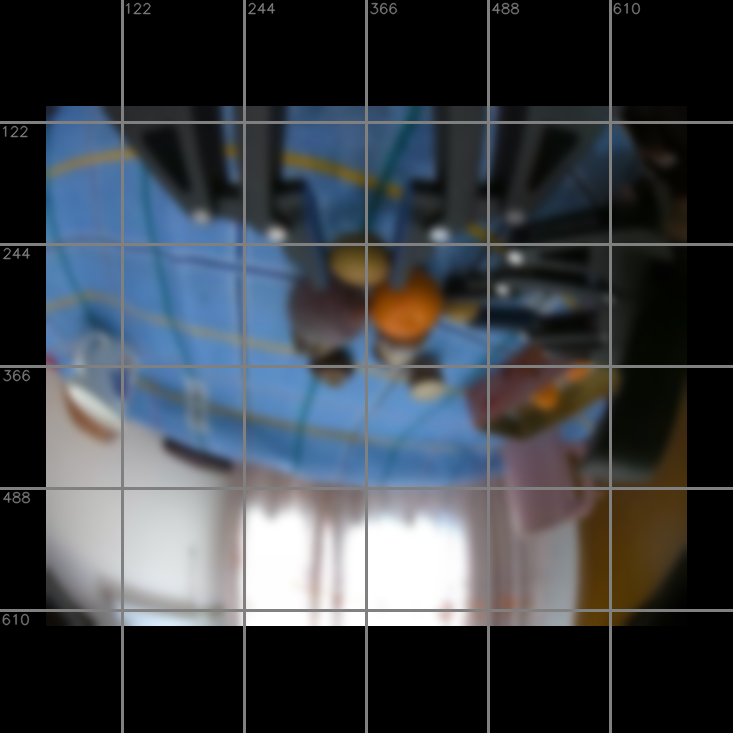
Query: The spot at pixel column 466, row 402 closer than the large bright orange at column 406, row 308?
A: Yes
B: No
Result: B: No
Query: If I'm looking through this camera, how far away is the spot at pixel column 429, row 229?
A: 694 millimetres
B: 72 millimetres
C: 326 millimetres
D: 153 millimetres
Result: B: 72 millimetres
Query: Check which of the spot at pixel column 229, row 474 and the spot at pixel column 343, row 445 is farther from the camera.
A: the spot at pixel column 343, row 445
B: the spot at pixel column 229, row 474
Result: B: the spot at pixel column 229, row 474
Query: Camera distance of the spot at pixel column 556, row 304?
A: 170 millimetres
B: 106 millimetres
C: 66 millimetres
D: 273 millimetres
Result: A: 170 millimetres
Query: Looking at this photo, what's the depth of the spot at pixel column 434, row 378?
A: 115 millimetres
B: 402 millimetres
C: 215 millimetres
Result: C: 215 millimetres
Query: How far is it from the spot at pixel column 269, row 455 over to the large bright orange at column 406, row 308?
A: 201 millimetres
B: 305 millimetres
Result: B: 305 millimetres
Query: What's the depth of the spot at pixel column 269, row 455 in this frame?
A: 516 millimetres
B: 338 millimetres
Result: B: 338 millimetres
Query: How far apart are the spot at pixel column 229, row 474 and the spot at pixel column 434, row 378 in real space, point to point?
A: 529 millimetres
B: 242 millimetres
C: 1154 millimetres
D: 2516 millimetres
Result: D: 2516 millimetres
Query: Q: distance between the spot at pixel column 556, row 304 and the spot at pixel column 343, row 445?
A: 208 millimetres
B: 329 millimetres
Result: B: 329 millimetres
